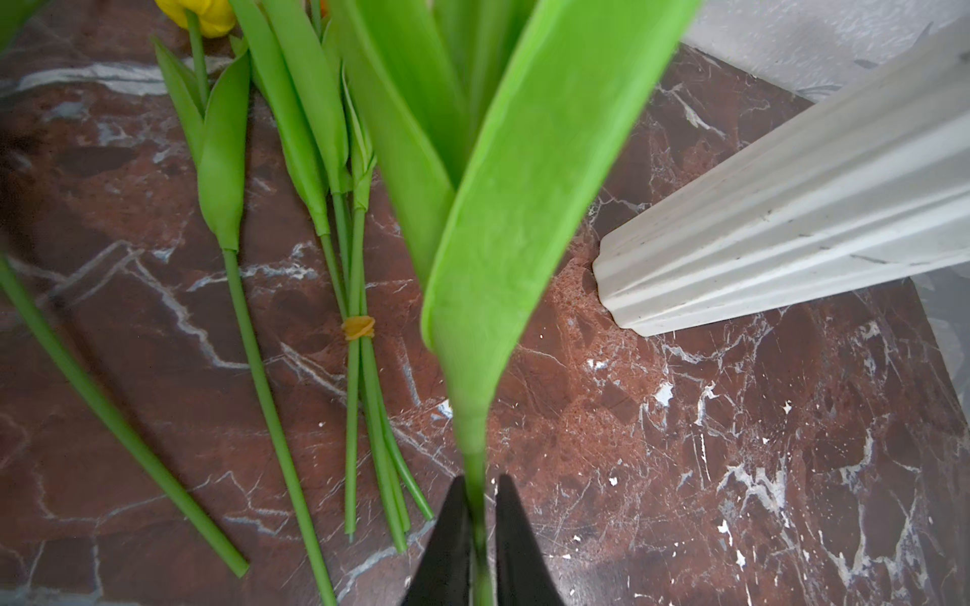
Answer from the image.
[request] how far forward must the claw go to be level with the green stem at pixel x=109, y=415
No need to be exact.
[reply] The approach-axis offset between the TCP and the green stem at pixel x=109, y=415 is 0.04 m.
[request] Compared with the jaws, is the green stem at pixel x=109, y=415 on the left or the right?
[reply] Relative to my fingers, the green stem at pixel x=109, y=415 is on my left.
